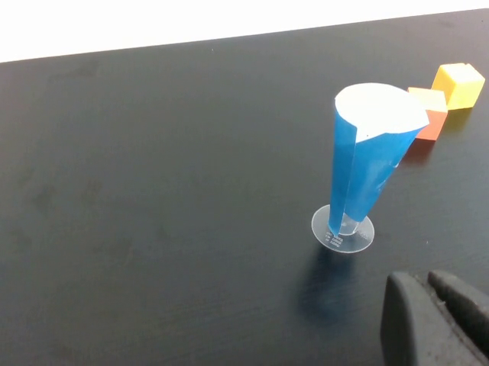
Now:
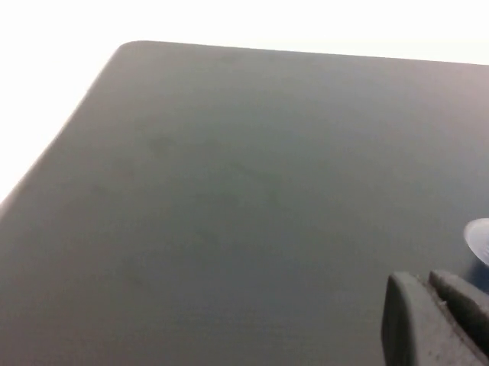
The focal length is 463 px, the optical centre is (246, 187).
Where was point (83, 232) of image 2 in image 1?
[12, 321]
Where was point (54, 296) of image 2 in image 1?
out of view
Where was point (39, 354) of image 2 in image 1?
out of view
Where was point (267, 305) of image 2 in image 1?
[181, 342]
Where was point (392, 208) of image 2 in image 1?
[261, 218]
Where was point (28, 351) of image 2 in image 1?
out of view
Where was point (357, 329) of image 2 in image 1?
[248, 340]
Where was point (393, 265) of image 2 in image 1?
[268, 274]
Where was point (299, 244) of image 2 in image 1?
[195, 276]
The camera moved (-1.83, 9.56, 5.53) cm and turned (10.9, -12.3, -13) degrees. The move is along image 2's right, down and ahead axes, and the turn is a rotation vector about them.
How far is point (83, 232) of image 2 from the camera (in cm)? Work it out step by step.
In image 1: (12, 321)
Lens distortion: small
With the camera's turn undone = (12, 321) rotated by (-10.9, 12.3, 13) degrees = (83, 360)
Parallax in y = 360 − 232 = 128 px
Pixels from centre = 360 − 187 = 173 px
Depth = (focal length × move down − pixels from centre × move ahead) / parallax = (463 × 9.56 − 173 × 5.53) / 128 = (4426.28 − 956.69) / 128 = 3469.59 / 128 = 27.1 cm
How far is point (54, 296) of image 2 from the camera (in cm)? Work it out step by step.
In image 1: out of view, so can't triangulate
Depth ≈ 23.2 cm
